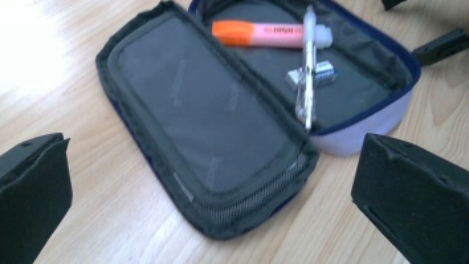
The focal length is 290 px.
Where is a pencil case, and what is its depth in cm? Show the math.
Pixel: (229, 150)
Endpoints: (145, 156), (260, 77)
Apparent size = sqrt((260 - 145)^2 + (156 - 77)^2) = 140 px
Physical size: about 11.3 cm
Distance = focal length * physical size / apparent size = 290 * 11.3 / 140 = 23.4 cm
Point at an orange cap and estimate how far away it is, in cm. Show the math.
Pixel: (233, 31)
Endpoints: (233, 20), (233, 45)
Apparent size = 45 - 20 = 25 px
Physical size: about 2.6 cm
Distance = focal length * physical size / apparent size = 290 * 2.6 / 25 = 30.2 cm
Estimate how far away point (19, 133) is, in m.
0.255
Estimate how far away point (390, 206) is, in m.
0.074
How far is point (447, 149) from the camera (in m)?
0.241
